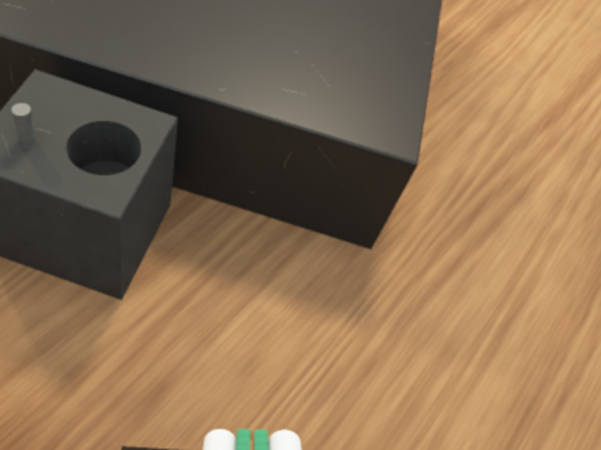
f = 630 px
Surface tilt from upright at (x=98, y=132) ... 0 deg
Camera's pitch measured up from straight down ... 38 deg
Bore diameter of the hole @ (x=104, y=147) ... 0.027 m
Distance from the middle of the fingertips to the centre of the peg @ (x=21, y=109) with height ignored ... 0.148 m
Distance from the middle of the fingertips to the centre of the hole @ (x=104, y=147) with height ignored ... 0.138 m
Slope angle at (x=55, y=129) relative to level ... 0 deg
